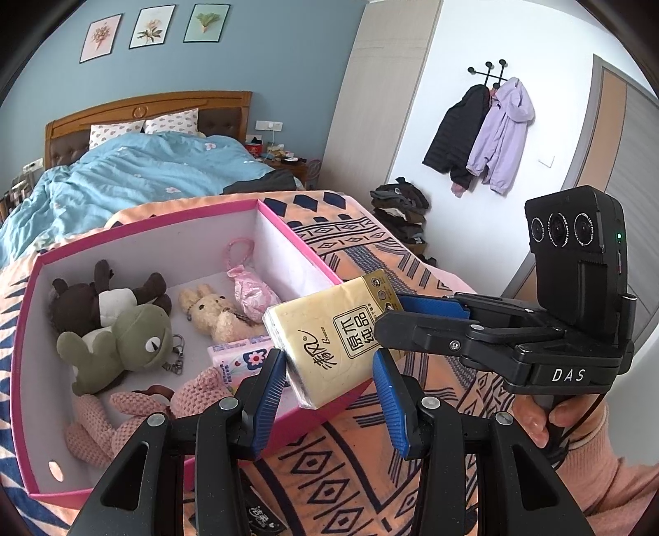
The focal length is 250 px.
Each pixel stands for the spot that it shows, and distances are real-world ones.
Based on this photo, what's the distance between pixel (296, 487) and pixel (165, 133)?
1766 mm
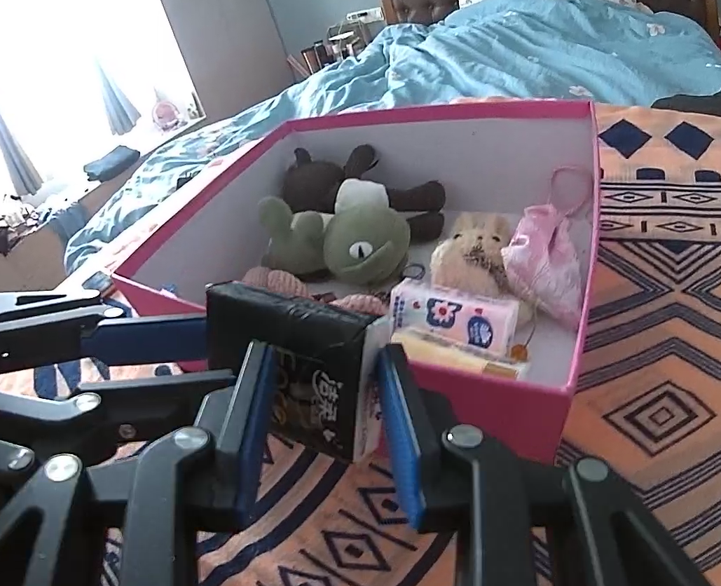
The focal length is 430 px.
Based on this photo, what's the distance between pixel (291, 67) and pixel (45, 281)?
2197 mm
